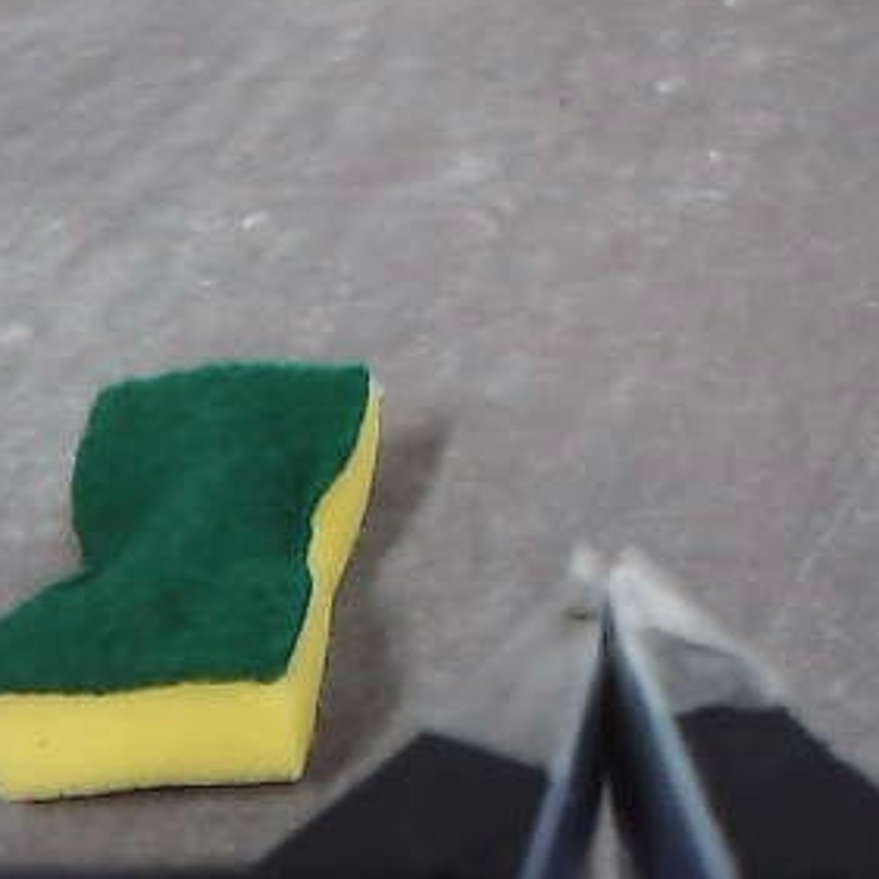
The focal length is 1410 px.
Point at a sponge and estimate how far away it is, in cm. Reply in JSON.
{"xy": [164, 667], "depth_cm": 26.1}
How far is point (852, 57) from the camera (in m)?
0.526
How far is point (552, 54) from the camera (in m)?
0.570
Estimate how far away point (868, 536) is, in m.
0.310
